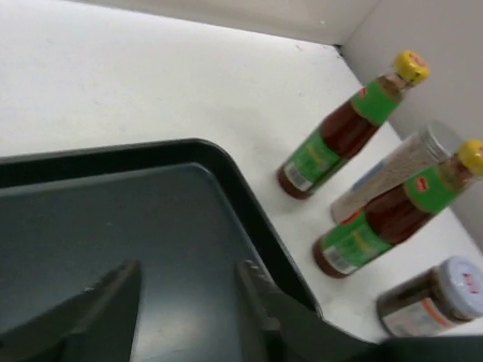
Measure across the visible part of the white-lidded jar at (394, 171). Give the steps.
Physical size: about 15.6 cm
Edge pixels: (331, 217), (452, 130)
Size in the image = sqrt((452 - 331)^2 + (217 - 130)^2) = 149 px
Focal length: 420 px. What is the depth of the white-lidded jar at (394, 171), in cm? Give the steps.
Distance = focal length * physical size / size in the image = 420 * 15.6 / 149 = 44.0 cm
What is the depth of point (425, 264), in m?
0.546
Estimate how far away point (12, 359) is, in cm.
6.1
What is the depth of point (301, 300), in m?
0.402
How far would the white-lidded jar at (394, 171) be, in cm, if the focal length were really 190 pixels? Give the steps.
Distance = focal length * physical size / size in the image = 190 * 15.6 / 149 = 19.9 cm
